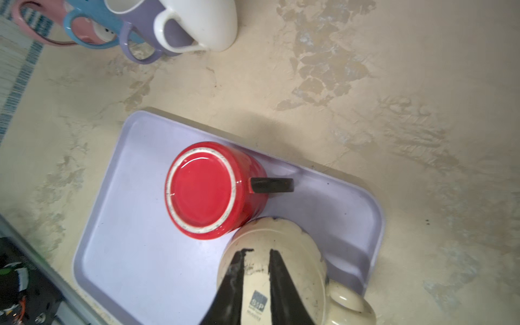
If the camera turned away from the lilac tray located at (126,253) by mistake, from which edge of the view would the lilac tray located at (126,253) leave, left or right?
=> left
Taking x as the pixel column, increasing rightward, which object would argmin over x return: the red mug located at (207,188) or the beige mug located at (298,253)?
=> the red mug
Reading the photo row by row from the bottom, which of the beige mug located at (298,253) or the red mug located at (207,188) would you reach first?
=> the beige mug
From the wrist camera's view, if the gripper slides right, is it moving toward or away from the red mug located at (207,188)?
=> away from
